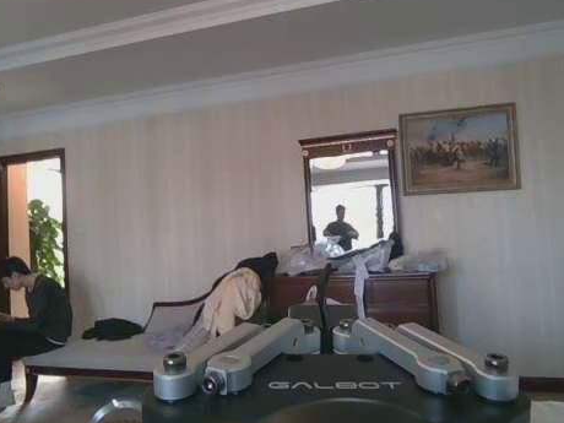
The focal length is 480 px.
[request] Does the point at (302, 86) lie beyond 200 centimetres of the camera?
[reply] yep
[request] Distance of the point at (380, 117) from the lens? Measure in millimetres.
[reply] 3653 millimetres
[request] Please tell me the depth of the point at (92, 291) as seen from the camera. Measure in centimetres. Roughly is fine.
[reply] 453 centimetres
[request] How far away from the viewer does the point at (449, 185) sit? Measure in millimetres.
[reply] 3464 millimetres
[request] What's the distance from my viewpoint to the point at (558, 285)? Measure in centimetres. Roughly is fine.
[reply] 323 centimetres
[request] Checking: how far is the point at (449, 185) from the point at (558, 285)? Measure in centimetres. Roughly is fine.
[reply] 99 centimetres
